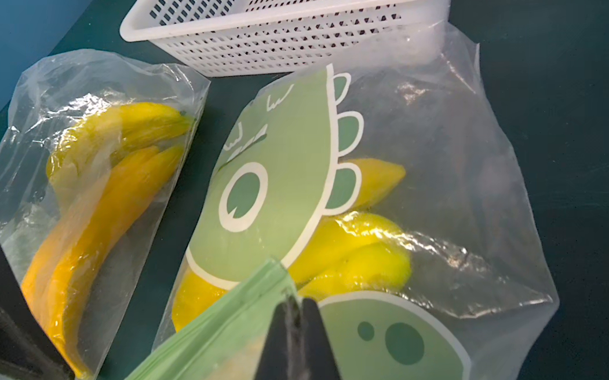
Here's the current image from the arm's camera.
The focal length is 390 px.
[INFO] straight-line distance the surface at (143, 313) to the surface at (226, 100): 0.21m
[INFO] the surface at (164, 298) depth (from camera): 0.34m
[INFO] the surface at (519, 196) observed depth: 0.26m
[INFO] proximity winner the surface at (296, 208) vs the surface at (143, 313): the surface at (296, 208)
[INFO] spatial distance the surface at (519, 196) to the surface at (300, 231): 0.14m
